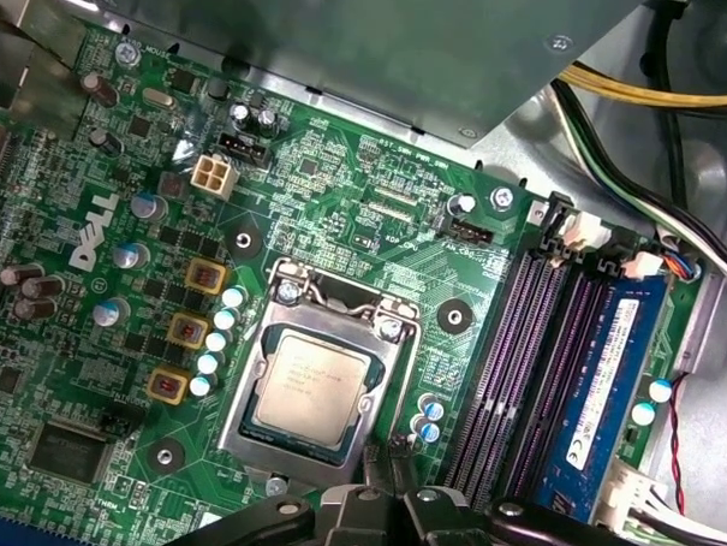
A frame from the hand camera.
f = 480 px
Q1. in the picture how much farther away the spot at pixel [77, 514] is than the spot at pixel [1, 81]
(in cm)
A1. 2.9 centimeters

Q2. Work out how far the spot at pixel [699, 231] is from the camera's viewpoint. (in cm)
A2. 16.2 centimeters

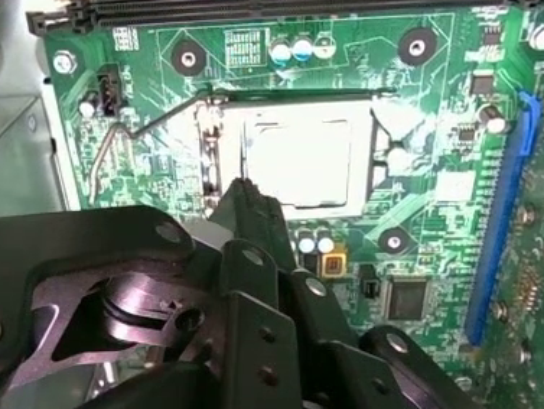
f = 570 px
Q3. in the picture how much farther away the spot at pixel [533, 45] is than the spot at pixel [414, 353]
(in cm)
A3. 7.4 centimeters

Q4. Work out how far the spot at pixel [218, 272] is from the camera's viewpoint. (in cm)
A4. 11.7 centimeters

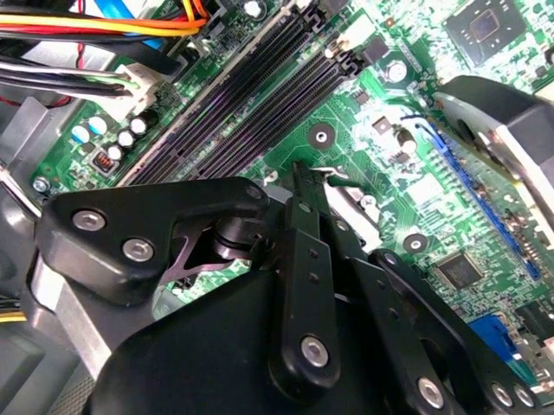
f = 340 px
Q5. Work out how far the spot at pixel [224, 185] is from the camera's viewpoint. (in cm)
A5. 11.0 centimeters

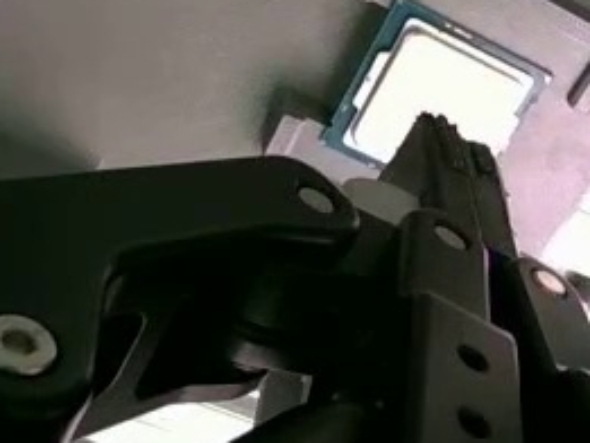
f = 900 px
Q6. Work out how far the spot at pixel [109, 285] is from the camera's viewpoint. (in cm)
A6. 9.0 centimeters

